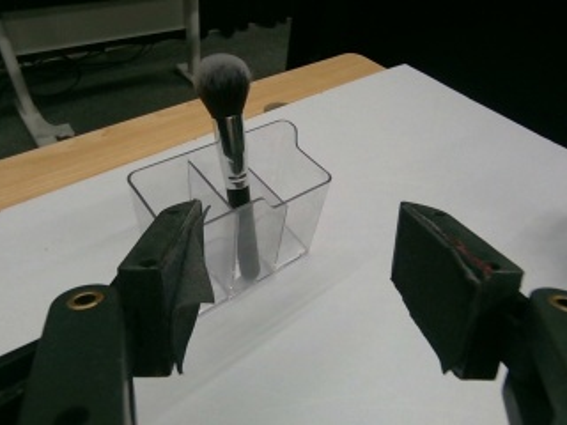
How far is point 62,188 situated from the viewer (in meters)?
0.350

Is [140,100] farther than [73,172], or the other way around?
[140,100]

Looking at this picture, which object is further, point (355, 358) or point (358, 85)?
point (358, 85)

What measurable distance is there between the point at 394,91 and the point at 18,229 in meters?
0.489

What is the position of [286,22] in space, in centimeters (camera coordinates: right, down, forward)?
(1.4, -124.8, 251.7)

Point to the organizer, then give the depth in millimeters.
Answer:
[241, 213], 227 millimeters

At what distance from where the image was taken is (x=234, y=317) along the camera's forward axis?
0.287 m

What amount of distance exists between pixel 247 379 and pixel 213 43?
2.220 meters

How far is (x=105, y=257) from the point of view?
0.306 meters

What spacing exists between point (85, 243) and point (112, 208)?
0.043 m

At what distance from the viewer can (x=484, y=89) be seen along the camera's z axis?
0.715m

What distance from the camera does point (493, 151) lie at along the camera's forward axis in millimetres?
484

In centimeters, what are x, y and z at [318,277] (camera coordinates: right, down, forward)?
(2.8, 5.4, 32.3)

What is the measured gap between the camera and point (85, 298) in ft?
0.222

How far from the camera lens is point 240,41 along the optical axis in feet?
7.289

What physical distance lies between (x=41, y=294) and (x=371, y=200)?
0.303m

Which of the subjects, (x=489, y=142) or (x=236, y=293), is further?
(x=489, y=142)

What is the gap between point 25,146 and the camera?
4.549 ft
